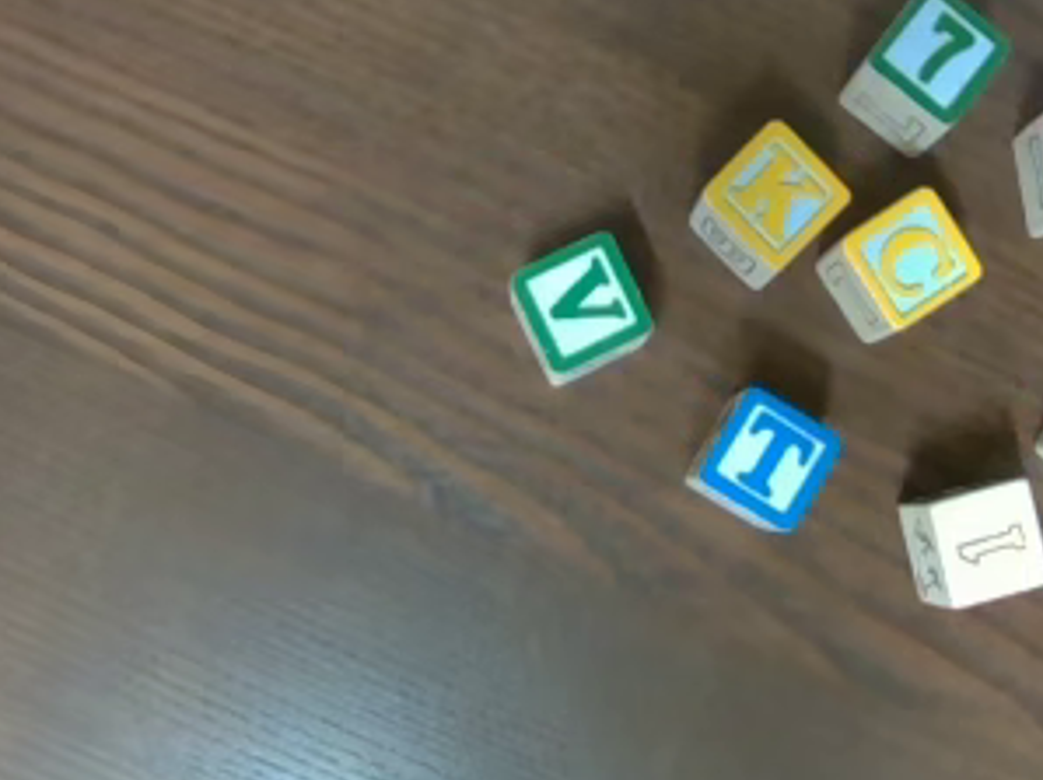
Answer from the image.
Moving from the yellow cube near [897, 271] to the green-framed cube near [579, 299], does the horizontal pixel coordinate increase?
No.
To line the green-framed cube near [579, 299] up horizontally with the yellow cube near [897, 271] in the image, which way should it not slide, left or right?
Left.
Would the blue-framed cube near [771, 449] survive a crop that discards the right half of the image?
No.
